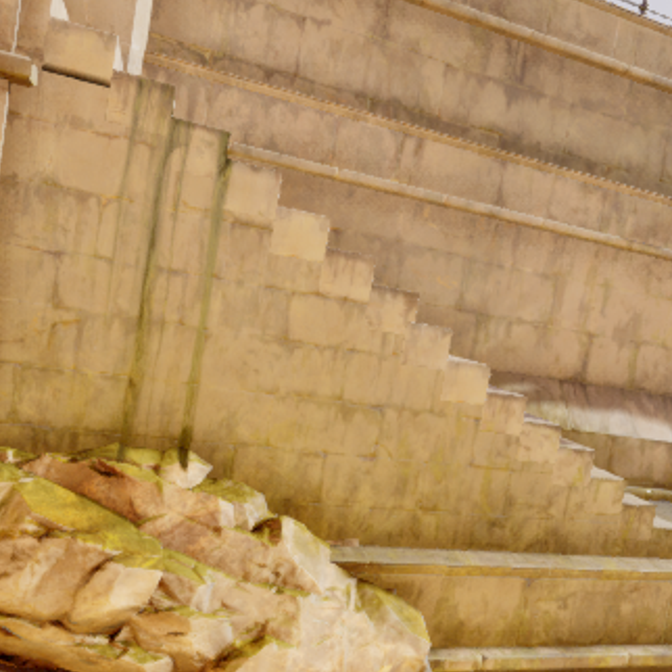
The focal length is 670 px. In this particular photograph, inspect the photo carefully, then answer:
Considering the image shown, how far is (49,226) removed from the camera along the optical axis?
4.11 meters

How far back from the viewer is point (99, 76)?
4.12m

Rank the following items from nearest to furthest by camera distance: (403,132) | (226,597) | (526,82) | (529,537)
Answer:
(226,597) → (529,537) → (403,132) → (526,82)

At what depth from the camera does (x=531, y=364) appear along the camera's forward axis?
26.0 ft

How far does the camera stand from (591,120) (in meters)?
8.10

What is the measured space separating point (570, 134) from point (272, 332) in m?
5.45

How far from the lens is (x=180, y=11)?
22.6 ft

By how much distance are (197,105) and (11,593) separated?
15.9 ft

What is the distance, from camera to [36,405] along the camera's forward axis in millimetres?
4160

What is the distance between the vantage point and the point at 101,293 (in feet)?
13.8

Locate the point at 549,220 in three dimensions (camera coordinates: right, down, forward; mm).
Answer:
(2544, -1357, 7711)

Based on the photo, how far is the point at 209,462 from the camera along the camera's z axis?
14.5 feet

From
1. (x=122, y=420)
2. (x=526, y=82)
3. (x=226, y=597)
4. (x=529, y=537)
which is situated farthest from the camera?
(x=526, y=82)

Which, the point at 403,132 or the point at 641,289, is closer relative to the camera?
the point at 403,132

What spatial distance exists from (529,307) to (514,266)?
0.54 metres

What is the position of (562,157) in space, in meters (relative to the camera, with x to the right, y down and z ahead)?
(2.80, -2.18, 8.03)

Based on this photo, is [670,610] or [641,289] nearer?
[670,610]

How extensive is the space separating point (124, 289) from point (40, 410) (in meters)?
0.87

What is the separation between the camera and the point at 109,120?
13.6 ft

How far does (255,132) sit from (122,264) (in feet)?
10.6

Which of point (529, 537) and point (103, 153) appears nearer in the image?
point (103, 153)

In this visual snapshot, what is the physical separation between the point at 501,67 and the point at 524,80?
33 cm

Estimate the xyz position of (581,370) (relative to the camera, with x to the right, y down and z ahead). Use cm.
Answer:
(309, 44, 809)
